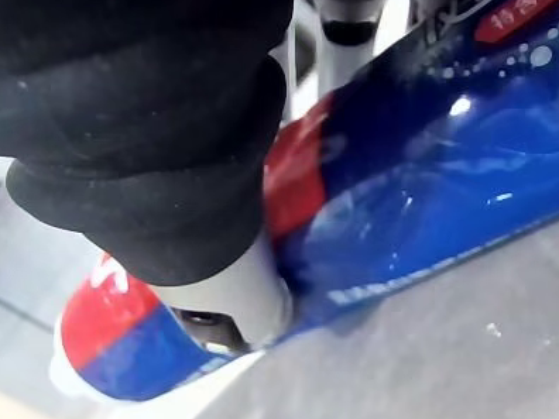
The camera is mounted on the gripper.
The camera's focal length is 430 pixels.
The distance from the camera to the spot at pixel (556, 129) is 7.1 cm.
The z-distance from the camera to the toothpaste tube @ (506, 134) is 7.4 cm.
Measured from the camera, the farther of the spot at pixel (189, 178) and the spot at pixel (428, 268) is the spot at pixel (428, 268).
